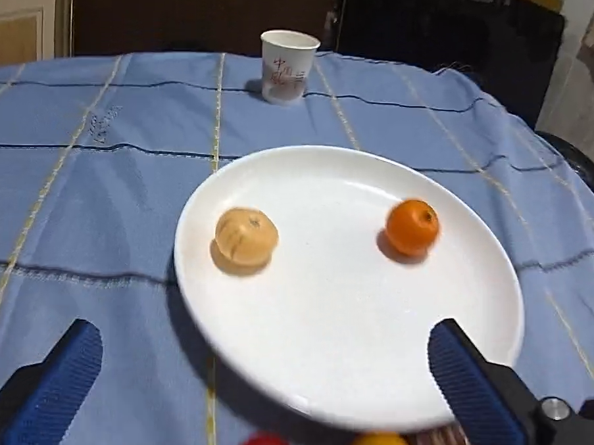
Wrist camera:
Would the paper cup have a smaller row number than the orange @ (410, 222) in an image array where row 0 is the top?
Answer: Yes
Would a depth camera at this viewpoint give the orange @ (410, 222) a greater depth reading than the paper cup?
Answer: No
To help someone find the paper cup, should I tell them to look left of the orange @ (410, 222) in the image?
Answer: Yes
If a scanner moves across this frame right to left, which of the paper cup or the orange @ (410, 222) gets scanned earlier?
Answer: The orange
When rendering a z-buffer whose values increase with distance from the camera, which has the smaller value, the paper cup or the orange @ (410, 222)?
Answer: The orange
